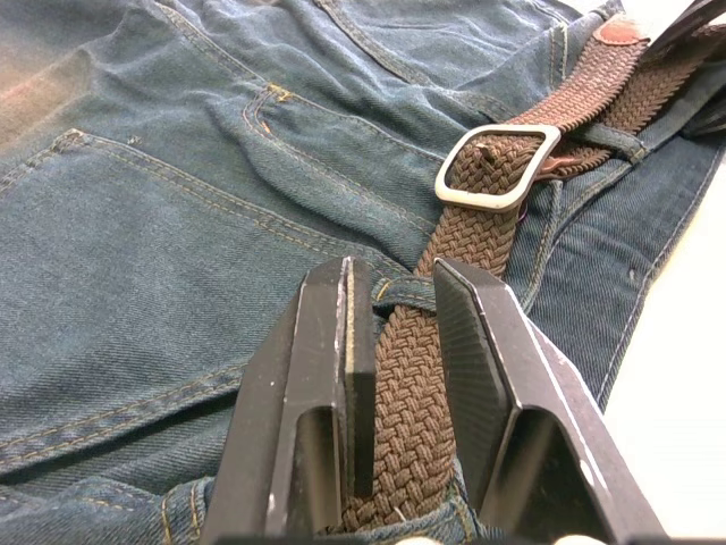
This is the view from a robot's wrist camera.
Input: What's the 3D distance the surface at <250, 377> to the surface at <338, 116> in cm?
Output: 19.8
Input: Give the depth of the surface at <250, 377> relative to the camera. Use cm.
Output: 6.6
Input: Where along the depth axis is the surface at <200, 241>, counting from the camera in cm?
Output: 19.7
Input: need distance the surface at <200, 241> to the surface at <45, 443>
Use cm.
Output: 9.3
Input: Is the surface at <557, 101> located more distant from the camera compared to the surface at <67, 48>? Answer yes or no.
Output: No
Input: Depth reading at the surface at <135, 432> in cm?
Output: 14.4
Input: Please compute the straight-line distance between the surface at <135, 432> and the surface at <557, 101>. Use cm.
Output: 23.9
